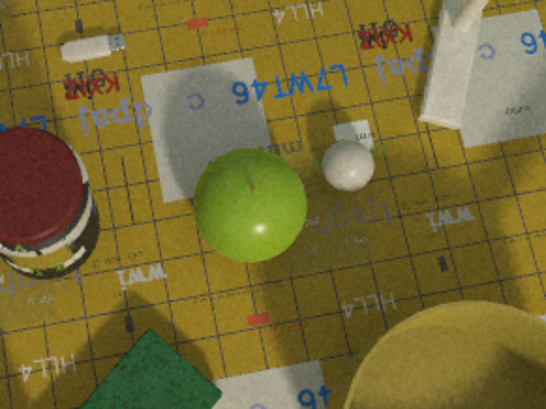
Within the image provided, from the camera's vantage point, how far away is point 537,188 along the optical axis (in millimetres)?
760

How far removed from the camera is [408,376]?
28.19 inches

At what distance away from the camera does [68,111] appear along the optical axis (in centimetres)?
73.7

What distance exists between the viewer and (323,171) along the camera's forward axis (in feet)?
2.387

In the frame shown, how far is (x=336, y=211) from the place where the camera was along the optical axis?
2.430 feet

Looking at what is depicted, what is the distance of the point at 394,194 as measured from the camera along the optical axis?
74.8 cm
